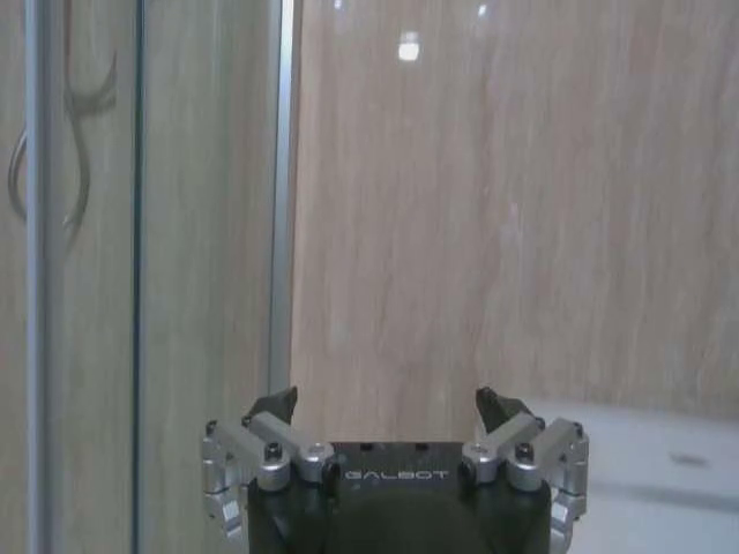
**Question:** Determine whether the spot at (56, 225) or the spot at (326, 257) is closer to the camera.
**Answer:** The spot at (56, 225)

**Question:** What is the depth value of the spot at (522, 268)? In millimeters, please. A rough figure will do.
**Answer:** About 728 millimeters

**Question:** What is the distance between the camera and the spot at (275, 369)? In millimeters, please. A rough figure will do.
**Answer:** About 771 millimeters

**Question:** What's the range from the camera to the spot at (299, 253)? In millimeters, please. A rough figure will do.
**Answer:** About 763 millimeters

**Question:** 2000 millimeters: is the spot at (635, 200) farther than that from the camera? Return a boolean.
**Answer:** False

